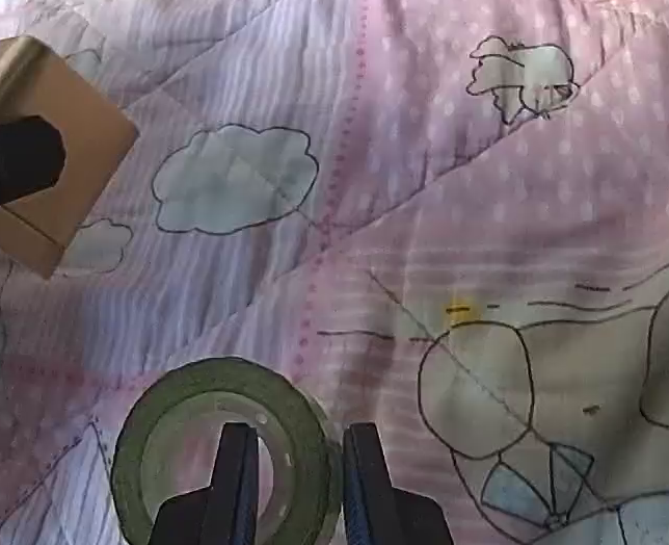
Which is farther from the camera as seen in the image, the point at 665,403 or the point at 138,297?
the point at 138,297

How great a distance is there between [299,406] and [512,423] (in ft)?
0.167

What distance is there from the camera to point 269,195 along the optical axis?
0.658 ft

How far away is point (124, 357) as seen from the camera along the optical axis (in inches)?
7.60

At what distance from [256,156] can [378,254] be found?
0.061m

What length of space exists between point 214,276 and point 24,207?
62mm

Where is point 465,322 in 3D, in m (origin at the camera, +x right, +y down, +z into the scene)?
(0.033, 0.013, 0.158)

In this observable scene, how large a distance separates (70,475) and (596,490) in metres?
0.151

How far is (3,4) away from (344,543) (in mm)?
408

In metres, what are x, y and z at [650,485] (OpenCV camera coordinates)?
(0.070, 0.046, 0.124)

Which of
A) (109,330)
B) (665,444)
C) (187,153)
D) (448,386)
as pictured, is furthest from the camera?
(187,153)

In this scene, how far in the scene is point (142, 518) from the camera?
0.124m

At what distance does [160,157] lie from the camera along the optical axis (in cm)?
23.0

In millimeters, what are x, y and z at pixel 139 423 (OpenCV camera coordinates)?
(-41, 32, 130)

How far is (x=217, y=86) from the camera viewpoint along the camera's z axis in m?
0.236

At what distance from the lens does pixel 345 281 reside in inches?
6.92

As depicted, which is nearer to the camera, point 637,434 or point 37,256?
point 637,434

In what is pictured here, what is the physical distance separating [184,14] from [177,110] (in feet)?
0.205

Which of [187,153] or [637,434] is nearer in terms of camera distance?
[637,434]

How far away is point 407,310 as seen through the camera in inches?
6.51

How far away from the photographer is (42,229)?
6.56 inches

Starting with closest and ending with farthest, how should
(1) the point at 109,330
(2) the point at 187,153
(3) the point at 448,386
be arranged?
1. (3) the point at 448,386
2. (1) the point at 109,330
3. (2) the point at 187,153

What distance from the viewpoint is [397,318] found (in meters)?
0.165
